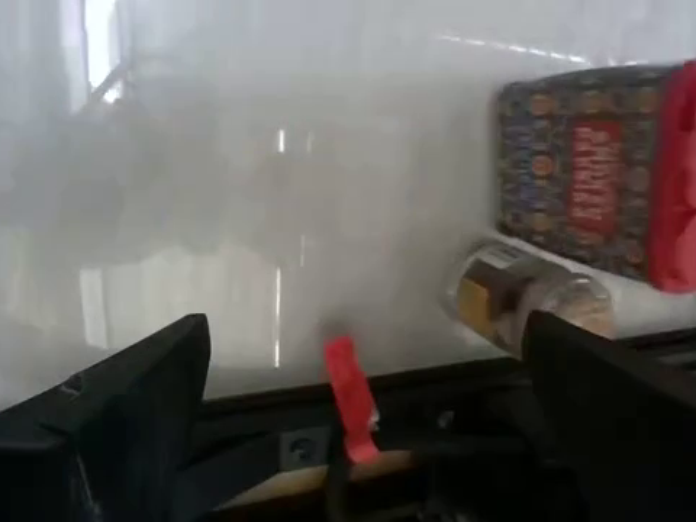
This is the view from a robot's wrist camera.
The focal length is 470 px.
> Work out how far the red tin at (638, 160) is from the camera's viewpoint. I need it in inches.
5.5 in
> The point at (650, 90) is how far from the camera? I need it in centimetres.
13.3 cm
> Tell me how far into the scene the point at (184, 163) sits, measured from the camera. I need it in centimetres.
15.8 cm
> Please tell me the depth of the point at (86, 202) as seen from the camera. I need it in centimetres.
15.1 cm
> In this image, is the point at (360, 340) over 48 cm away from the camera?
no
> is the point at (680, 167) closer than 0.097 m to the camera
no
